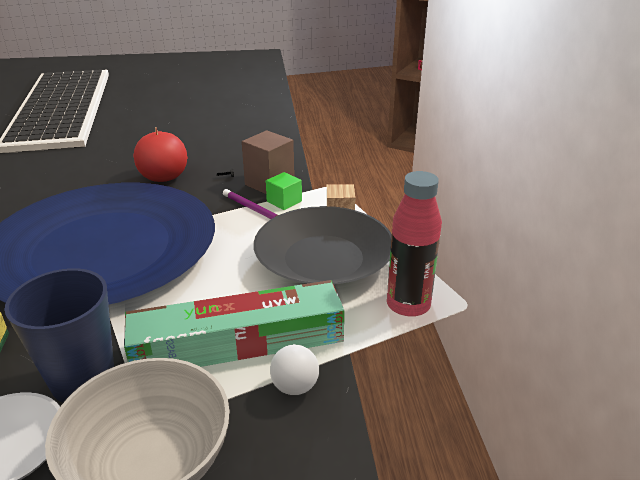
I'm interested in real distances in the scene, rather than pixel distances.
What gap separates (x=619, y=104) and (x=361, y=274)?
14.43 inches

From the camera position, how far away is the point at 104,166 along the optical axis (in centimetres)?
87.2

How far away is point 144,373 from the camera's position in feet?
1.563

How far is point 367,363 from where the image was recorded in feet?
4.579

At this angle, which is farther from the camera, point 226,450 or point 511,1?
point 511,1

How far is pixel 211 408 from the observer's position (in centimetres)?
45.9

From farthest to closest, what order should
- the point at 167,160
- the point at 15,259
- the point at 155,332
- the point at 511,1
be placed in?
the point at 511,1, the point at 167,160, the point at 15,259, the point at 155,332

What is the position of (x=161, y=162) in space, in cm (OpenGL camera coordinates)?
(-21.2, 10.4, -79.1)

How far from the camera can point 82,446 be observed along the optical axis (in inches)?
17.32

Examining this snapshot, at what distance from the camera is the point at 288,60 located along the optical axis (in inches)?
123.51

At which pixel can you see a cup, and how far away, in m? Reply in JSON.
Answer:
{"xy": [69, 341], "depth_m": 0.452}

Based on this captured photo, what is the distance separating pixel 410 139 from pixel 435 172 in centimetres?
105.4

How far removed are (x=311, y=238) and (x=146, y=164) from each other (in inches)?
10.23

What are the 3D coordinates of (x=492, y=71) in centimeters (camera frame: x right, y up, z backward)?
(30.4, 29.7, -104.1)

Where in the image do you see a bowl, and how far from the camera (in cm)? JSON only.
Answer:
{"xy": [140, 424], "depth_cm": 47.2}

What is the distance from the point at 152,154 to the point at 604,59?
57.9 centimetres

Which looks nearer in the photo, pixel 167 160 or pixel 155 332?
pixel 155 332

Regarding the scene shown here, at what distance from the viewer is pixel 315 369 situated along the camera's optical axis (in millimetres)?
490

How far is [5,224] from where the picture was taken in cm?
70.5
